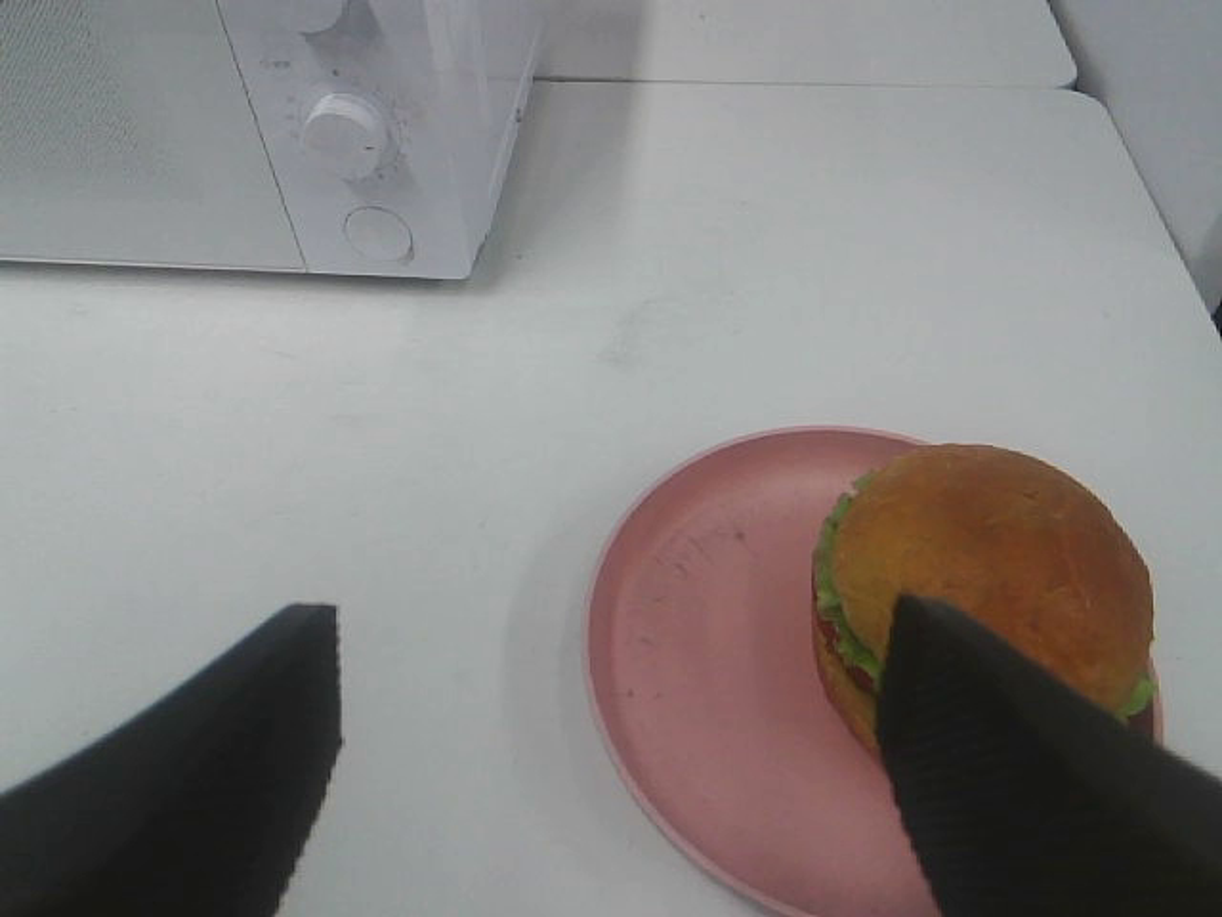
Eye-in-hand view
Which half of the picture would contain the burger seen at column 986, row 530, left or right, after a flip that keeps the top and bottom edges where they are?
Answer: left
Trimming the image from the top edge downward, which of the burger seen at column 986, row 530 or the round button seen at column 375, row 230 stays visible longer?
Answer: the burger
If a level laser beam moves upward across the image from its bottom, which of the burger seen at column 986, row 530 or the round button seen at column 375, row 230 does it cross first?
Answer: the burger
Hauling the burger seen at column 986, row 530 over to the round button seen at column 375, row 230, which side of the burger seen at column 986, row 530 is the trailing side, left or right?
Answer: right
